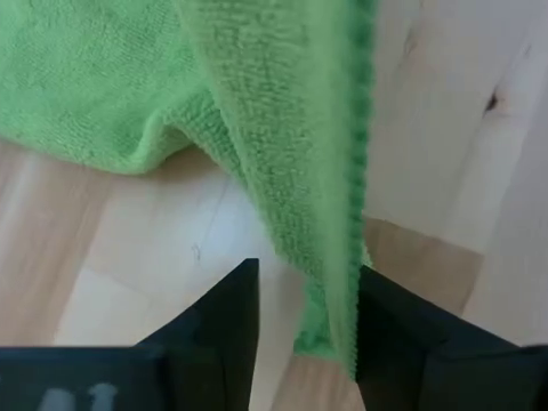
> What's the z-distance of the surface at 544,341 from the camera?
0.118 m
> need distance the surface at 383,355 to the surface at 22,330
0.145 m
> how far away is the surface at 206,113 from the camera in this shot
0.128 m
